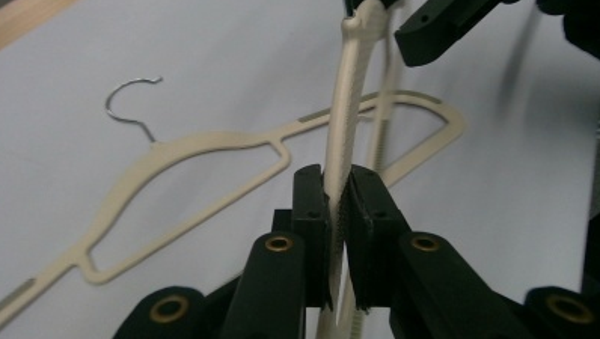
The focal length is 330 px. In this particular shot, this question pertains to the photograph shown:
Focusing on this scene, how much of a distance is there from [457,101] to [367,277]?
246 millimetres

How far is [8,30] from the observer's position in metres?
0.35

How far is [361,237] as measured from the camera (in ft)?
0.25

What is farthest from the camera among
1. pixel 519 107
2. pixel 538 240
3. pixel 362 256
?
pixel 519 107

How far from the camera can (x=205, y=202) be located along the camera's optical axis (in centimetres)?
22.7

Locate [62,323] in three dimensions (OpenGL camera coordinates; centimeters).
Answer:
(-13.8, -9.0, -18.8)

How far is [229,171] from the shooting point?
0.789 ft

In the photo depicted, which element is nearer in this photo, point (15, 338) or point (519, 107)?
point (15, 338)

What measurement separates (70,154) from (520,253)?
32.6 centimetres

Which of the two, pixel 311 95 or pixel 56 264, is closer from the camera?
pixel 56 264

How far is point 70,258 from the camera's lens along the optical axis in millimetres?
205

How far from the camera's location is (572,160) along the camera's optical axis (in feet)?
0.80

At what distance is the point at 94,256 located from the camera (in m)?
0.21

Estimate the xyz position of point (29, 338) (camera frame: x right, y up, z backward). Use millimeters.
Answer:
(-154, -96, -184)

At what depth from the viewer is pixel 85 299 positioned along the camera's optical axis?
0.638 ft

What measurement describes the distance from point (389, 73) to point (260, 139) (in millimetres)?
132

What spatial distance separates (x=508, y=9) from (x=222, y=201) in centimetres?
34.5

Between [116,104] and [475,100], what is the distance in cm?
30.0

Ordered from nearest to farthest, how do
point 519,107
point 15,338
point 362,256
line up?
point 362,256 → point 15,338 → point 519,107

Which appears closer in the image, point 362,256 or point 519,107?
point 362,256

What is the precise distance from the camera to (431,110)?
0.882ft

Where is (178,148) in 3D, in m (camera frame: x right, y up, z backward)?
(-0.092, 0.016, -0.249)

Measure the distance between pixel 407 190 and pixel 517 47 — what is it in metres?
0.20
